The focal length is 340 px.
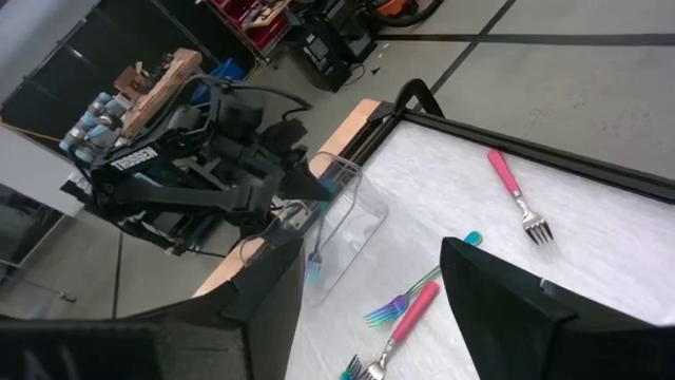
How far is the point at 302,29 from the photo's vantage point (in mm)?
2855

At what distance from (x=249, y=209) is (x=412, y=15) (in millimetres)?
2728

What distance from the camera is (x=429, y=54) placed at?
238.8cm

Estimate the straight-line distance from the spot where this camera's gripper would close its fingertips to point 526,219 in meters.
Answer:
0.42

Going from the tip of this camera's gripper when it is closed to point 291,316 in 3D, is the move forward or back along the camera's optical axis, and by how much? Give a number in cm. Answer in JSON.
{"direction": "back", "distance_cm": 2.0}

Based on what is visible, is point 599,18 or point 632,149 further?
point 599,18

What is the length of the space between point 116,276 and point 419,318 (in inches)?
154.60

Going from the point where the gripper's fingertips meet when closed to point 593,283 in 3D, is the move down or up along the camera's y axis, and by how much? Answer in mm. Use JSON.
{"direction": "down", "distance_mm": 82}

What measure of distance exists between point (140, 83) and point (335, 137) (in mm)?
2511

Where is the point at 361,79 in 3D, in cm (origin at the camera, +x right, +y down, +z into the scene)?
(18.5, -91.9, 279.0)

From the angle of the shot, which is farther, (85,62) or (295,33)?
(85,62)

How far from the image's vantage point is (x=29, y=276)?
16.091ft

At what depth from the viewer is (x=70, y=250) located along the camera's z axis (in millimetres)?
4736

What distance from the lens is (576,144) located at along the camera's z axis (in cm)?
137.7

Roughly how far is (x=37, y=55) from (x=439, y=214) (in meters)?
4.73

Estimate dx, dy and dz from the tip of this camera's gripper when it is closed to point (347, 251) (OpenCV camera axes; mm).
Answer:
(5, 90, 510)

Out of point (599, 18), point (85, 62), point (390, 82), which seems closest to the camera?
point (599, 18)

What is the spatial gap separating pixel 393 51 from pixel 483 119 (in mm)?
1280

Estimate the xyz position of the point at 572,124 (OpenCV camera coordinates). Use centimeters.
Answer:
(99.4, -28.8, 143.7)

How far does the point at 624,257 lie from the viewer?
367 mm

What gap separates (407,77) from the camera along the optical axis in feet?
7.87

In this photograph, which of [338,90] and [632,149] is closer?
[632,149]

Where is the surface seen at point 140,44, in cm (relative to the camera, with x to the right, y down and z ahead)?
(-223.4, -165.7, 380.7)

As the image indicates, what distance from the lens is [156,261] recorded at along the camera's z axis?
10.249 ft

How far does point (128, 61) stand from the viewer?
3801 mm

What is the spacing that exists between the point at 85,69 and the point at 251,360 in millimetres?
4729

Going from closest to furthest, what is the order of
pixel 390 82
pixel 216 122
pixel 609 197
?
pixel 609 197
pixel 216 122
pixel 390 82
